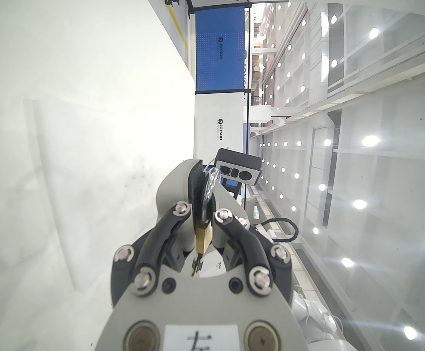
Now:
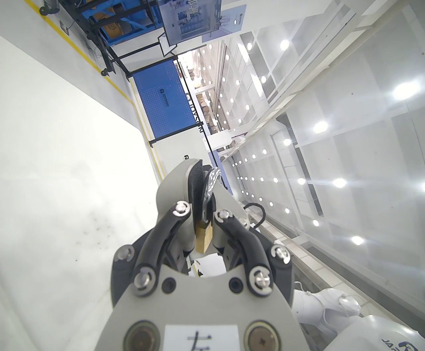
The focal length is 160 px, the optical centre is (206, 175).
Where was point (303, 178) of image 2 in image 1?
[326, 185]
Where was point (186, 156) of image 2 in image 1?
[220, 120]
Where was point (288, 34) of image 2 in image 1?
[382, 23]
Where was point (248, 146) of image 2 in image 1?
[284, 131]
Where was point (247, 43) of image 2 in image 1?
[333, 15]
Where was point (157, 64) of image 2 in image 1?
[226, 7]
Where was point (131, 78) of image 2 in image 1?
[193, 15]
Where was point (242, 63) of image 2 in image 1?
[318, 36]
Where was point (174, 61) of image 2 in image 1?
[246, 9]
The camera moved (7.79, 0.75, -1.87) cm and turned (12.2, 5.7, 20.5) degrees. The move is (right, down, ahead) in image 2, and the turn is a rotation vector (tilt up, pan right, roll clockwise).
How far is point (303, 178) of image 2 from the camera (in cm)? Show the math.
In image 1: (326, 185)
Lens distortion: small
Corrected for the turn = (326, 185) rotated by (-12.2, -5.7, -20.5) degrees = (306, 179)
Parallax in x = 306 − 303 = 3 px, too small to triangulate
Estimated depth ≈ 453.1 cm
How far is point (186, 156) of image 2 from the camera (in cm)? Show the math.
In image 1: (220, 120)
Lens distortion: small
Corrected for the turn = (220, 120) rotated by (-12.2, -5.7, -20.5) degrees = (191, 157)
Parallax in x = 191 − 186 = 5 px, too small to triangulate
Estimated depth ≈ 315.6 cm
